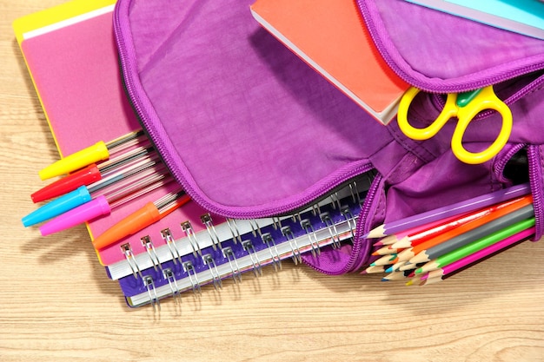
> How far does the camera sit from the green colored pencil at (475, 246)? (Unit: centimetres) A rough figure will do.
around 67 cm
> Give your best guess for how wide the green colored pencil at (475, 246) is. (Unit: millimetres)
around 7 mm
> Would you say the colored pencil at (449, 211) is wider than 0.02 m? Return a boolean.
false
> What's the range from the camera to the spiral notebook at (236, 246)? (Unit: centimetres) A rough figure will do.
around 71 cm
